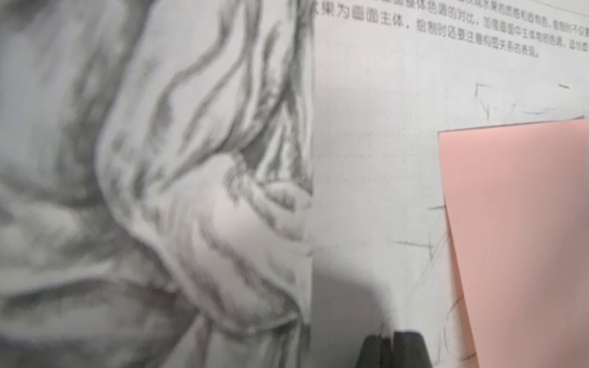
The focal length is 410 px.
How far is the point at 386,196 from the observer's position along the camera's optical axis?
102mm

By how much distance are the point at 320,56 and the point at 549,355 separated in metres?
0.117

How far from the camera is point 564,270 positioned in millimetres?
128

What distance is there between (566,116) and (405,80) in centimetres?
7.3

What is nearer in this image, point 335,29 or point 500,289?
point 335,29

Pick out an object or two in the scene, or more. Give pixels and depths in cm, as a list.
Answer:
- pink sticky note [531,256]: 12.1 cm

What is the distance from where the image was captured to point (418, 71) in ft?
0.342

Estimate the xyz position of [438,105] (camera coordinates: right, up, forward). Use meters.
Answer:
(0.040, 0.021, 0.108)

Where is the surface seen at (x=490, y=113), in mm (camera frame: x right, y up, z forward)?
(60, 20, 115)

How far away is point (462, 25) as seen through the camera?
11.0 centimetres

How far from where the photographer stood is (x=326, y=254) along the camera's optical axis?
0.097m

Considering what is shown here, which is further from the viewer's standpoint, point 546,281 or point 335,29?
point 546,281

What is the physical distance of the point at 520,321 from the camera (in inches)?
4.73

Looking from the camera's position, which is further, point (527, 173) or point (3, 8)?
point (527, 173)

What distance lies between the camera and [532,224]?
4.80 inches

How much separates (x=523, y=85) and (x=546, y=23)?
0.088ft

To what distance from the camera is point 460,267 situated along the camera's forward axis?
111mm

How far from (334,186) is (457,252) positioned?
4.2cm
